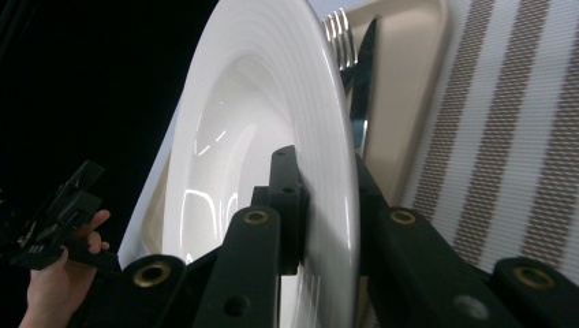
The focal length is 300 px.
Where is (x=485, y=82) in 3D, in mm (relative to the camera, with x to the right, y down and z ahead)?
(90, -37, 135)

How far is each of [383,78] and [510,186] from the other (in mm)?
93

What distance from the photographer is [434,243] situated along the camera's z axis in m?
0.06

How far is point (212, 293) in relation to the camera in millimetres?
51

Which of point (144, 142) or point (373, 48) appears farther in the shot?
point (144, 142)

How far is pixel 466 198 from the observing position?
0.415 feet

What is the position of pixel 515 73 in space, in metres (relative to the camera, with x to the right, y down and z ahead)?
(0.098, -0.039, 0.127)

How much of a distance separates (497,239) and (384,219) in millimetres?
72

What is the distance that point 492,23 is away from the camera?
142 mm

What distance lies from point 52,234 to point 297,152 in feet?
1.16

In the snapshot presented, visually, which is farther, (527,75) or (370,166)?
(370,166)

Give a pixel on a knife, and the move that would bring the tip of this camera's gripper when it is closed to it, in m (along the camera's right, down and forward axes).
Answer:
[362, 75], offset (0.038, -0.062, 0.075)

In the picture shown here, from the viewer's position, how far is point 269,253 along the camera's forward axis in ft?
0.20

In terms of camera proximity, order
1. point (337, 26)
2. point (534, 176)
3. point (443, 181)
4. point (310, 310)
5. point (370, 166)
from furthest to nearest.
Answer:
point (337, 26), point (370, 166), point (443, 181), point (534, 176), point (310, 310)

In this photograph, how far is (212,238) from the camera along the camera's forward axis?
0.20m

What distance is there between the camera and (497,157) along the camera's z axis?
0.12 m

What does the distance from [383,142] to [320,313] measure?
0.12 metres

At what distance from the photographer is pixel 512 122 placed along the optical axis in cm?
12.2
